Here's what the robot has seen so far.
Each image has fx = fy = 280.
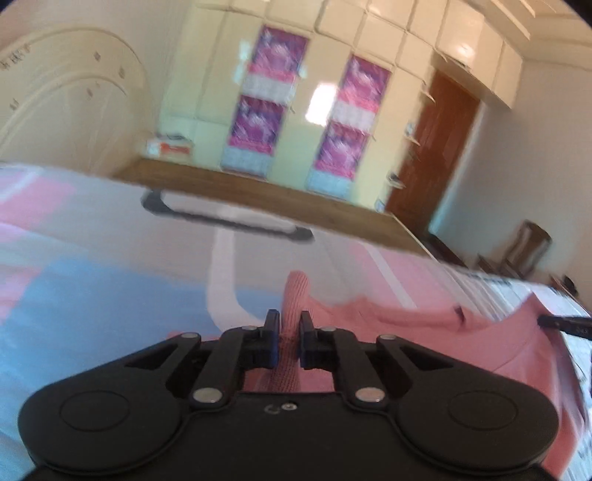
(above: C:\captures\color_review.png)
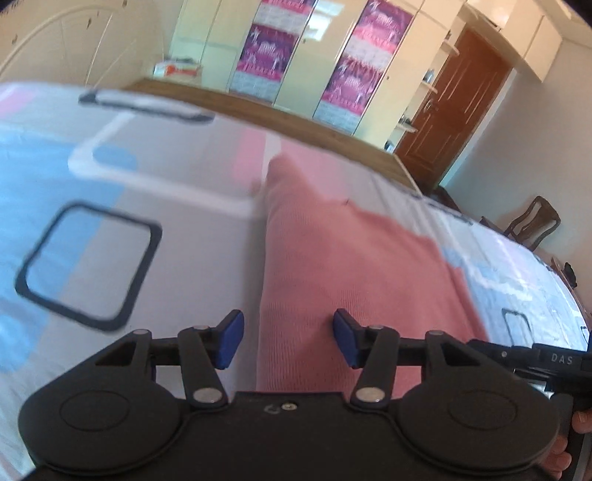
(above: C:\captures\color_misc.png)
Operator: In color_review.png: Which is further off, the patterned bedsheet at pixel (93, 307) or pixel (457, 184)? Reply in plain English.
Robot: Of the pair the patterned bedsheet at pixel (93, 307) and pixel (457, 184), the one farther out is pixel (457, 184).
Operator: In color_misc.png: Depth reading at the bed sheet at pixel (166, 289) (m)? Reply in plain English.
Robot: The bed sheet at pixel (166, 289) lies at roughly 0.17 m from the camera.
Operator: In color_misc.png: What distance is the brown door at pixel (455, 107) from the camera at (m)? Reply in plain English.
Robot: The brown door at pixel (455, 107) is at a depth of 2.37 m.
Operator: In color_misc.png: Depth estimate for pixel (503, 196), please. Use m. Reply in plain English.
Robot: Pixel (503, 196) appears at a camera distance of 2.16 m.
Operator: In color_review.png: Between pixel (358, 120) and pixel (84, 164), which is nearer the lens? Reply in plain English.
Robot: Of pixel (84, 164) and pixel (358, 120), the shallower in depth is pixel (84, 164).
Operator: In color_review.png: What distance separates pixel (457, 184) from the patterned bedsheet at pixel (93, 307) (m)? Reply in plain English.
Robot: Pixel (457, 184) and the patterned bedsheet at pixel (93, 307) are 3.72 m apart.
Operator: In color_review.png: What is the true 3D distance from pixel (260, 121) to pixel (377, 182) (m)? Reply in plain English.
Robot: The segment joining pixel (260, 121) and pixel (377, 182) has a length of 1.19 m.
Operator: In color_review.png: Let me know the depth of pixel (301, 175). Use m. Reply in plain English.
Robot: From the lens, pixel (301, 175) is about 2.27 m away.
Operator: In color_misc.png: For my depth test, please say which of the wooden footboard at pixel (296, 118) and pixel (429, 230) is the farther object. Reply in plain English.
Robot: Between the wooden footboard at pixel (296, 118) and pixel (429, 230), the one lying at greater depth is the wooden footboard at pixel (296, 118).
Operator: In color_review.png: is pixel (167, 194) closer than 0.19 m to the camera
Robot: nope
